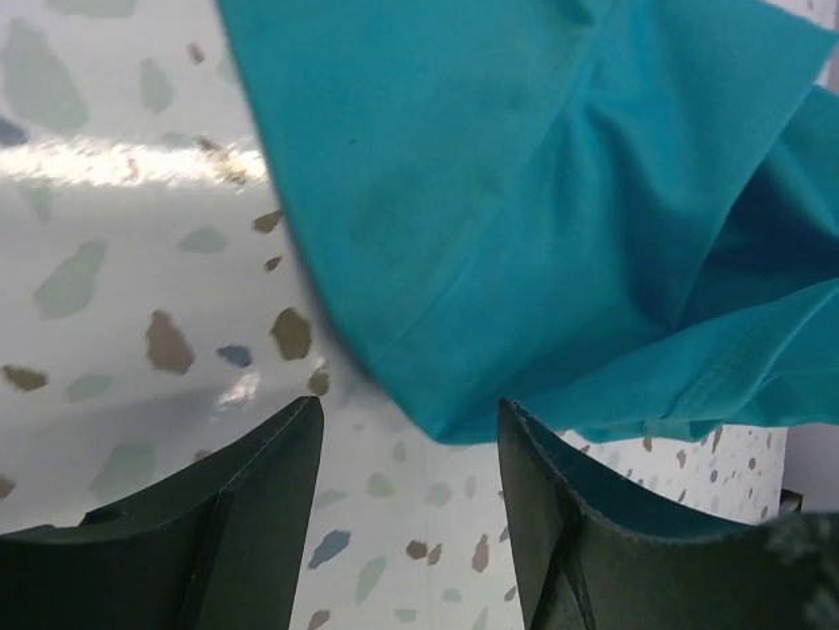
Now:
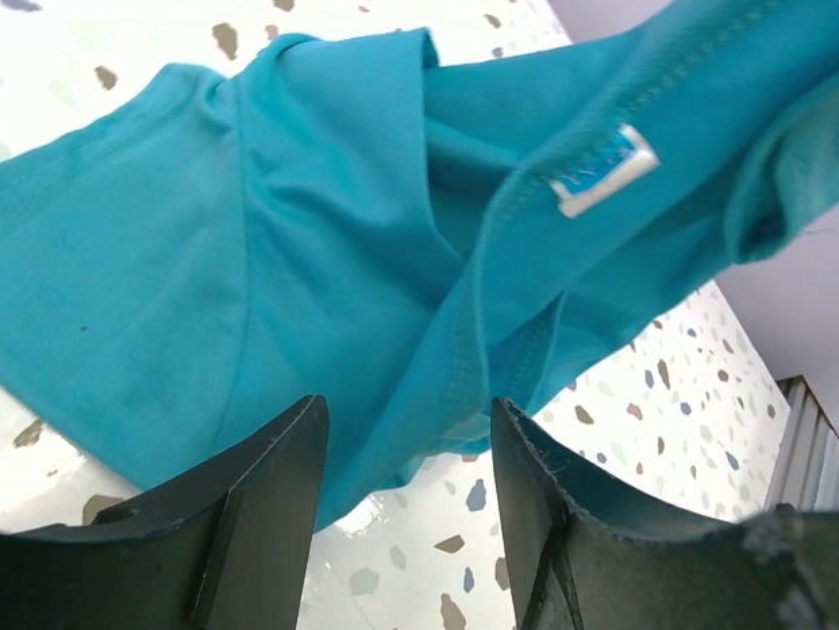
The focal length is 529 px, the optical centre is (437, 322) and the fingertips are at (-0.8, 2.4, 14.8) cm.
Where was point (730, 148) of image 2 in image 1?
out of view
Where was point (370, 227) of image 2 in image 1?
[658, 202]
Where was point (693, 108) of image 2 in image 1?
out of view
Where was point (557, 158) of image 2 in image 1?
out of view
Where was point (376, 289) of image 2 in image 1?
[606, 254]
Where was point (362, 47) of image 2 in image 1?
[765, 17]
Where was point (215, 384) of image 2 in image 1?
[440, 265]
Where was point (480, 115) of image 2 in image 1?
[813, 152]
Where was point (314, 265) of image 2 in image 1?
[575, 201]
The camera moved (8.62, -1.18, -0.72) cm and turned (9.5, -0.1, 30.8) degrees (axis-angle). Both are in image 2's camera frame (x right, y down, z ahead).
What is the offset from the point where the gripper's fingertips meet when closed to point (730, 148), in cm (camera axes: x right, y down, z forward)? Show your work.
In image 1: out of view, so can't triangulate
Estimated depth ~ 14.8 cm
Right of the camera = (x - centre x) * depth / focal length = (730 - 437) * 14.8 / 529 = 8.2 cm
Down from the camera = (y - centre y) * depth / focal length = (148 - 322) * 14.8 / 529 = -4.9 cm
From the fingertips = (right, down, depth) - fingertips = (8.2, -4.9, 14.8) - (-0.8, 2.4, 14.8) = (9.0, -7.3, 0.0) cm
If I closed now, would that point be between the fingertips? no
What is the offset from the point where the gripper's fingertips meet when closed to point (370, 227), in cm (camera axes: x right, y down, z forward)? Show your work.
In image 1: (658, 202)
Lens distortion: small
With the camera's turn undone = (658, 202) rotated by (-9.5, 0.1, -30.8) degrees = (584, 196)
Parallax in x = 584 - 370 = 214 px
Pixels from centre = 584 - 437 = 147 px
Depth = (focal length * move right - pixels from centre * move ahead) / parallax = (529 * 8.62 - 147 * (-0.72)) / 214 = (4559.98 - (-105.84)) / 214 = 4665.82 / 214 = 21.8 cm
Right of the camera = (x - centre x) * depth / focal length = (370 - 437) * 21.8 / 529 = -2.8 cm
Down from the camera = (y - centre y) * depth / focal length = (227 - 322) * 21.8 / 529 = -3.9 cm
From the fingertips = (right, down, depth) - fingertips = (-2.8, -3.9, 21.8) - (-0.8, 2.4, 14.8) = (-2.0, -6.3, 7.0) cm
If I closed now, would that point be between the fingertips? no
